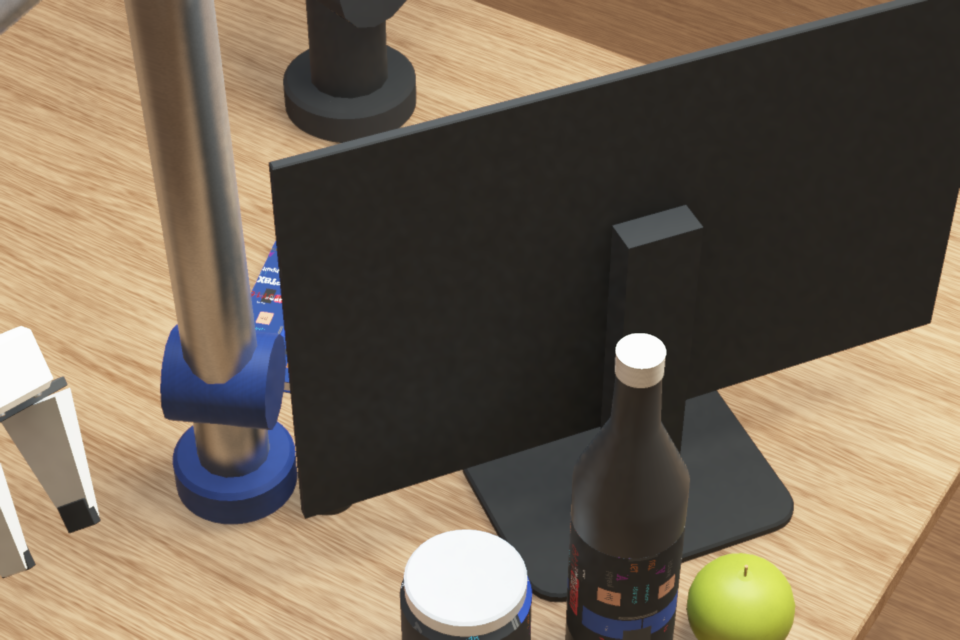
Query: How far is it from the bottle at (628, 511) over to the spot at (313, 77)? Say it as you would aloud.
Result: seventy-two centimetres
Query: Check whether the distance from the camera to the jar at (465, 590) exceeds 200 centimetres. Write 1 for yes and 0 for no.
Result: 0
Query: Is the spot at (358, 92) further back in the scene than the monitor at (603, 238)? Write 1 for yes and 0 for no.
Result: 1
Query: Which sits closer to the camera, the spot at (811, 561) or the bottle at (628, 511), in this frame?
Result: the bottle at (628, 511)
